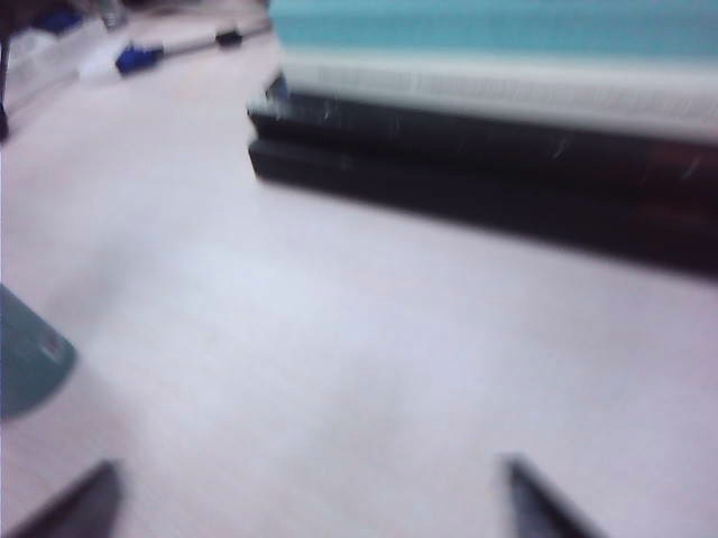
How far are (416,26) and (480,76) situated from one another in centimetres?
3.8

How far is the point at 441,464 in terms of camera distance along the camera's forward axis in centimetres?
18.8

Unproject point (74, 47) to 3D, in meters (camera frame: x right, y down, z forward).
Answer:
(-0.323, -0.244, 0.568)

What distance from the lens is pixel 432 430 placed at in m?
0.197

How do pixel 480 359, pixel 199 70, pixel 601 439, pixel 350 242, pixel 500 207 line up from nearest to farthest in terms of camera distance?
pixel 601 439 → pixel 480 359 → pixel 500 207 → pixel 350 242 → pixel 199 70

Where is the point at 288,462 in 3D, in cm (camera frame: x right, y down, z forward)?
(-3.0, 7.7, 20.1)

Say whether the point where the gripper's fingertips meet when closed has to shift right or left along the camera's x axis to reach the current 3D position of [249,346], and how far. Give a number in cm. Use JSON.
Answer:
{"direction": "left", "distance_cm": 4.7}

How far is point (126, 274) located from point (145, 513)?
0.485ft

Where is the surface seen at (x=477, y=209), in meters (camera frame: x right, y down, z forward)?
(0.056, -0.029, 0.254)

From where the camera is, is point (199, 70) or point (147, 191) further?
point (199, 70)

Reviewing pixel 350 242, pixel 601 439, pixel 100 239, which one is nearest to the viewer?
pixel 601 439

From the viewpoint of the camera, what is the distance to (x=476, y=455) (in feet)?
0.615

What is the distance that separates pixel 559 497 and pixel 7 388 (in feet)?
0.768

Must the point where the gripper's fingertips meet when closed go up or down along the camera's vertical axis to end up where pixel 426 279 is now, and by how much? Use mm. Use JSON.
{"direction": "up", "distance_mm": 31}

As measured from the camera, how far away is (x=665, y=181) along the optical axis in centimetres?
20.5

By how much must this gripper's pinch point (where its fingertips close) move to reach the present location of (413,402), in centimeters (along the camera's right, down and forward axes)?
(2.8, 1.8, 11.1)

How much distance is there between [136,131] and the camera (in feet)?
1.395

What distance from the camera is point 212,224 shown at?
31.7cm

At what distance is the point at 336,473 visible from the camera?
0.194 m

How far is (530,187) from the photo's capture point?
23.4cm

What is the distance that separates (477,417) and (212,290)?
6.13 inches

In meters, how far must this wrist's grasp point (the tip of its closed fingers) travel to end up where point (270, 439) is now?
0.122

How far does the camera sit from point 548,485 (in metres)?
0.175

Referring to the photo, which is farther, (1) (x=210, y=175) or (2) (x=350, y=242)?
(1) (x=210, y=175)

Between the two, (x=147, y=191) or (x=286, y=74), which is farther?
(x=147, y=191)

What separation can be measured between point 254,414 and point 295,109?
171mm

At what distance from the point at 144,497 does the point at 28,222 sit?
0.827 ft
